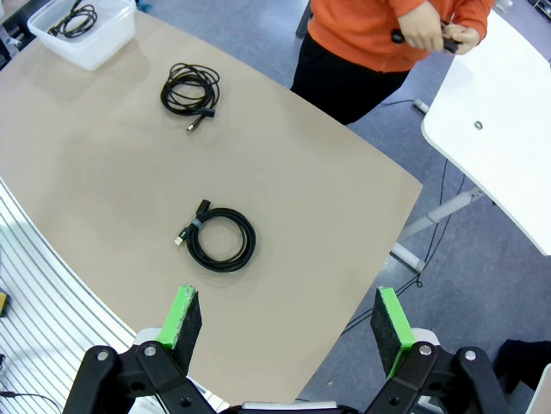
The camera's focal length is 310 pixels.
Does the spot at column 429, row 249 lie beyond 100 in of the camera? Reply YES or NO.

NO

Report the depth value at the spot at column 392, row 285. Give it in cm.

149.2 cm.

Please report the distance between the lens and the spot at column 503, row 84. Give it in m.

I'd estimate 0.859 m.

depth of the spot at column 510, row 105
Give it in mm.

That's 826 mm.

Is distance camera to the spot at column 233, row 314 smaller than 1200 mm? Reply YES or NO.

YES

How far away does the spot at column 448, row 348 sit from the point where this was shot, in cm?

Somewhere near 142.0 cm.

